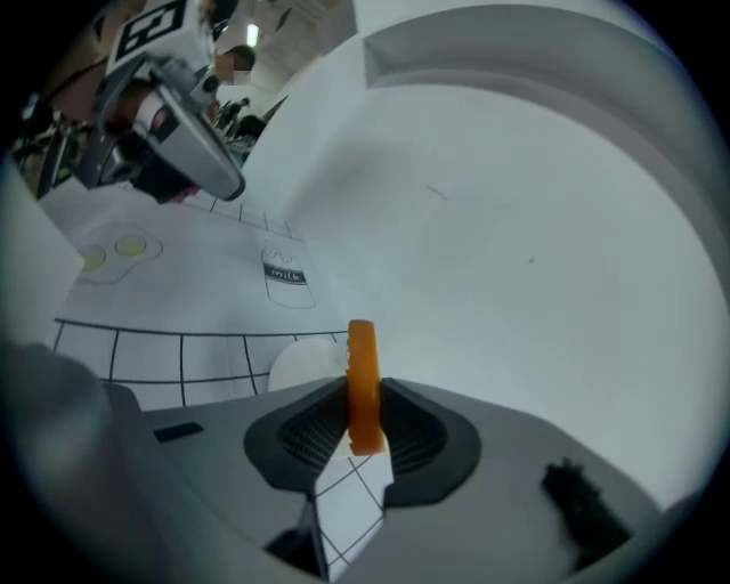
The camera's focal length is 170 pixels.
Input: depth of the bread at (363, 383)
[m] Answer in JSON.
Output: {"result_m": 0.105}
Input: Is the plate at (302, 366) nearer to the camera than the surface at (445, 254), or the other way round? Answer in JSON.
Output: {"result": "plate at (302, 366)"}
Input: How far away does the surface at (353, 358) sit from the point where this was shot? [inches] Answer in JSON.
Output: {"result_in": 4.4}
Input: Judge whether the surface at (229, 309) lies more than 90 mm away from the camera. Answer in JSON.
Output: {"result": true}
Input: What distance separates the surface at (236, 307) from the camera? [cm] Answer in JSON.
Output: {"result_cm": 20.0}
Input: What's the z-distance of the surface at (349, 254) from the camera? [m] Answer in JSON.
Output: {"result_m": 0.361}
